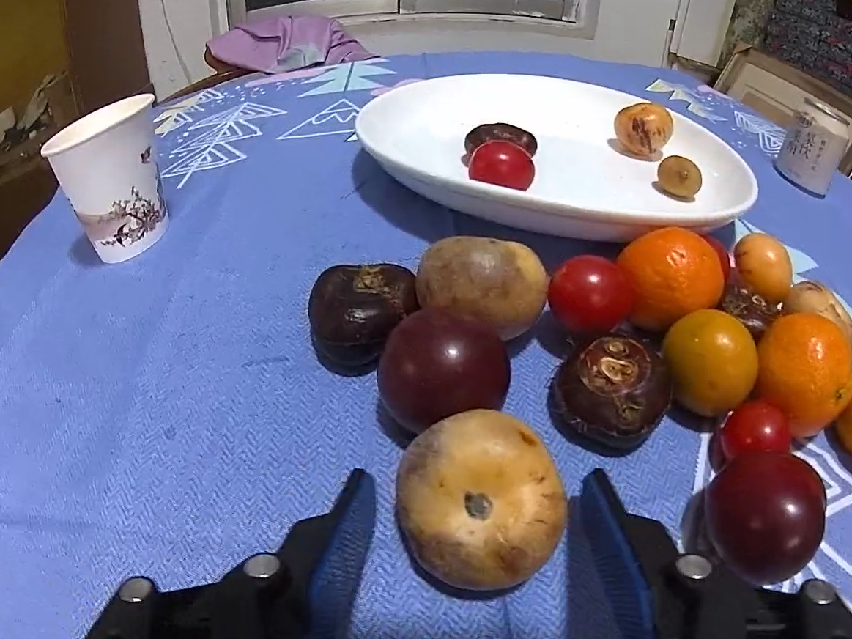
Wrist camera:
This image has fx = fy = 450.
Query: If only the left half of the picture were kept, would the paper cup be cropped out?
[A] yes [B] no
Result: B
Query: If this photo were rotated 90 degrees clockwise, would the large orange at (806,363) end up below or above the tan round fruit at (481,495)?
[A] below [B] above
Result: A
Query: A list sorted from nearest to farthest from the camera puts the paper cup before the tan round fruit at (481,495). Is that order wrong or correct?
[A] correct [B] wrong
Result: B
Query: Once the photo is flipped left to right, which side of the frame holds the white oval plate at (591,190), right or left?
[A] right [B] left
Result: B
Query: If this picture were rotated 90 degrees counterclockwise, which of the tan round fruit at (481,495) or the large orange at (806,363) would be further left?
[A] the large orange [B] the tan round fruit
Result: A
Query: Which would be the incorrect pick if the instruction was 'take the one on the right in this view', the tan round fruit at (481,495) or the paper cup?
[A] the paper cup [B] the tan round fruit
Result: A
